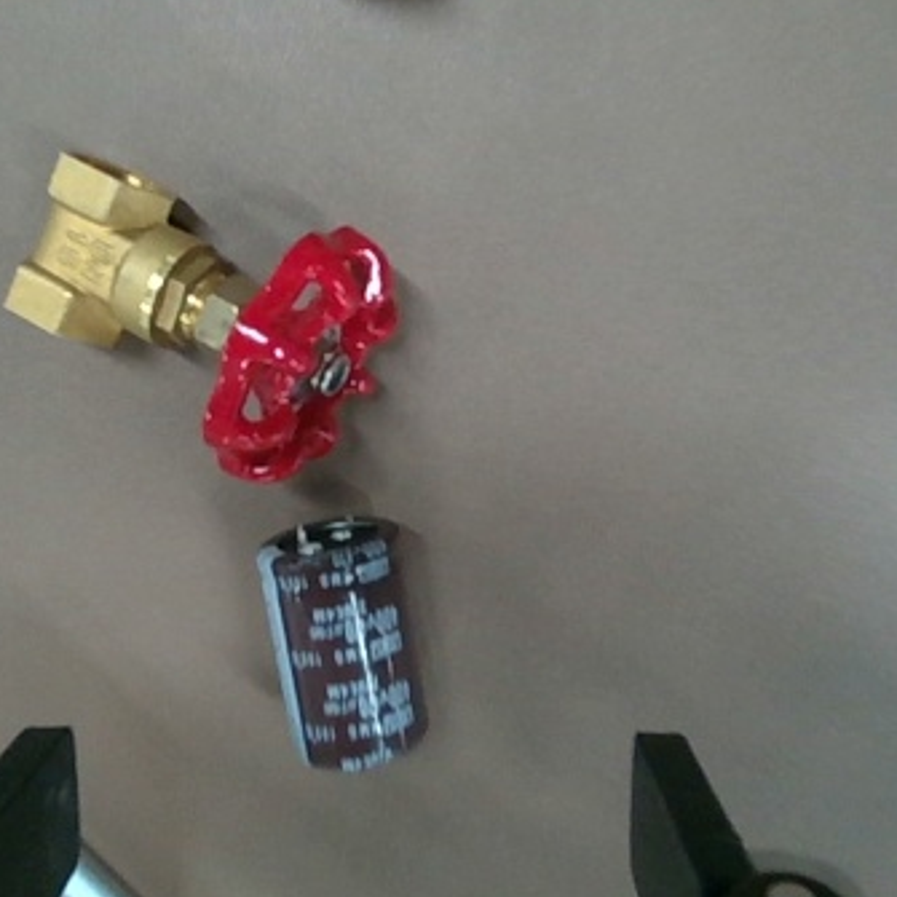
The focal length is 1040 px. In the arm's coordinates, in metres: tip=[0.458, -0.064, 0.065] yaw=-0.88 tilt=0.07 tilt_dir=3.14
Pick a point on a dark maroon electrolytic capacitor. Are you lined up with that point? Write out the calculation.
Dark maroon electrolytic capacitor: at (341, 646)
Where the gripper would land: (379, 674)
Offset right in the image ≈ -0.008 m
Offset up in the image ≈ 0.006 m
Image right, in the arm's axes = (cos(yaw), sin(yaw)) = (cos(-0.88), sin(-0.88)) = (0.637, -0.771)
Image up, in the arm's axes = (-sin(yaw), cos(yaw)) = (0.771, 0.637)
Move = offset right * image right + offset up * image up = -0.008 * (0.637, -0.771) + 0.006 * (0.771, 0.637) = (0.000, 0.010) m
Goal = tip + move = (0.458, -0.064) + (0.000, 0.010) = (0.458, -0.054) m
Distance to move = sqrt(0.000^2 + 0.010^2) = 0.010 m
Lined up (within 0.02 m)? 0.010 < 0.02, so yes
